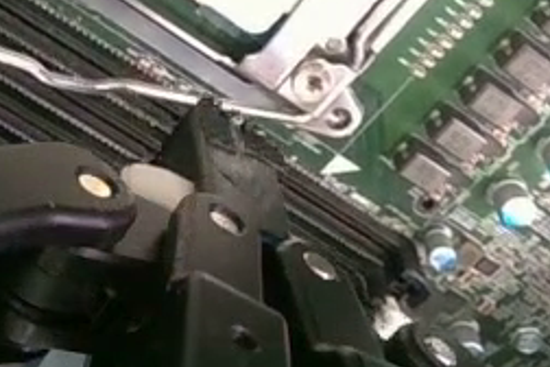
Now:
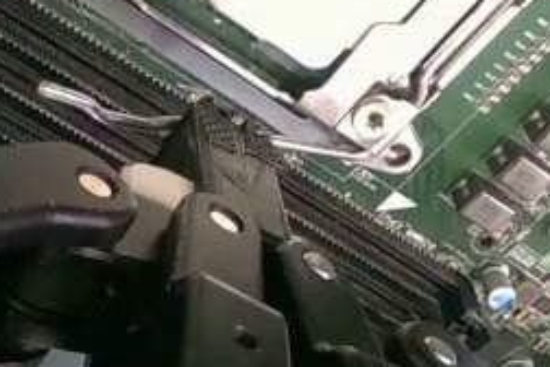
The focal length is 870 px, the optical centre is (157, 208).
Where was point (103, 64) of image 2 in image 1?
[55, 30]
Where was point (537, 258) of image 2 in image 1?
[478, 221]
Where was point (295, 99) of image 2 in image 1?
[237, 62]
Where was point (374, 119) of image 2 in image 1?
[313, 82]
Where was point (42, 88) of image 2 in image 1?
out of view
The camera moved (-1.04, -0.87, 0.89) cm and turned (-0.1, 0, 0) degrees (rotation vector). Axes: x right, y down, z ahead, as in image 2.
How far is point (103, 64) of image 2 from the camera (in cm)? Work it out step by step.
Same point in image 1: (55, 30)
Lens distortion: small
Without the rotation = (55, 30) rotated by (0.1, 0, 0) degrees = (55, 28)
Shift in x = 55 - 103 = -48 px
Pixels from centre = 55 - 157 = -102 px
Depth = (focal length * move right - pixels from centre * move ahead) / shift = (870 * (-1.04) - (-102) * 0.89) / (-48) = (-904.8 - (-90.78)) / (-48) = -814.02 / (-48) = 17.0 cm
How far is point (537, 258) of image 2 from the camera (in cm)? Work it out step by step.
Same point in image 1: (478, 221)
Lens distortion: small
Without the rotation = (478, 221) rotated by (0.1, 0, 0) degrees = (478, 219)
Shift in x = 478 - 537 = -59 px
Pixels from centre = 478 - 157 = 321 px
Depth = (focal length * move right - pixels from centre * move ahead) / shift = (870 * (-1.04) - 321 * 0.89) / (-59) = (-904.8 - 285.69) / (-59) = -1190.49 / (-59) = 20.2 cm
